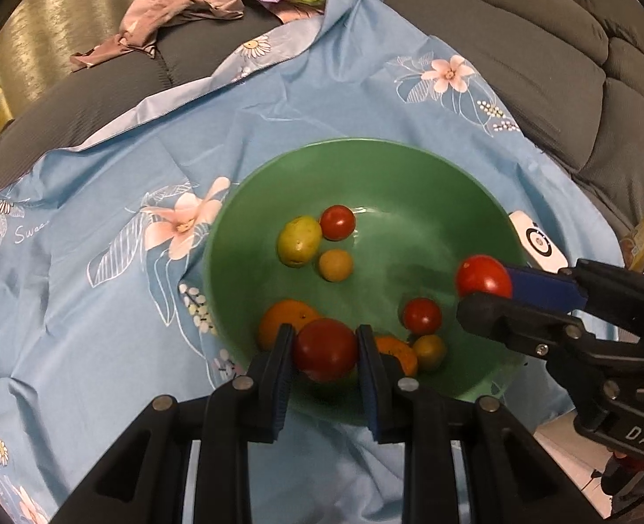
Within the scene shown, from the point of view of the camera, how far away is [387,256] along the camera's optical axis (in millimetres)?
230

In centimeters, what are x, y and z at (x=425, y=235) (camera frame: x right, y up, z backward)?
(9.3, 2.4, -23.2)

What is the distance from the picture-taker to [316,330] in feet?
0.350

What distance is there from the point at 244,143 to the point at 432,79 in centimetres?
40.8

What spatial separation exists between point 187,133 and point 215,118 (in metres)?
0.054

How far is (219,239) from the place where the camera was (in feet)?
0.526

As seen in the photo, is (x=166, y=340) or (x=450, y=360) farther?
(x=166, y=340)

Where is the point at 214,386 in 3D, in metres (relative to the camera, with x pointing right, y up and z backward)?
(-0.081, -0.092, -0.175)

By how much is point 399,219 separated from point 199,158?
0.261 m

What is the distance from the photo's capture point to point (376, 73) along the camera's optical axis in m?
0.458

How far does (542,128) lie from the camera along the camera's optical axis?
15.26 inches

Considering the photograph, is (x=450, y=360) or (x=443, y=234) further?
(x=443, y=234)

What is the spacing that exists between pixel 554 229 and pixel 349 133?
1.018 feet

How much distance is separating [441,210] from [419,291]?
0.238 ft

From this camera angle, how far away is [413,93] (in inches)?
17.29

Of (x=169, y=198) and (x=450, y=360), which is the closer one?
(x=450, y=360)

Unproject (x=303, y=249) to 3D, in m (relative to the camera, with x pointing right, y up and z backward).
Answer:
(-0.015, 0.010, -0.213)

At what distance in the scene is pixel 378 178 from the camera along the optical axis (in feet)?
0.742

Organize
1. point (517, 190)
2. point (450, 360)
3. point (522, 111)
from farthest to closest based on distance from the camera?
point (522, 111), point (517, 190), point (450, 360)

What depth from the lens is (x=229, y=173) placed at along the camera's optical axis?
26.2cm

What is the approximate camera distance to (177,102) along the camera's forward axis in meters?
0.371

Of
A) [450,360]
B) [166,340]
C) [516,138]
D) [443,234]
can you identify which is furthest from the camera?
[516,138]

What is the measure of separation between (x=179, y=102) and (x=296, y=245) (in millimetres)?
394
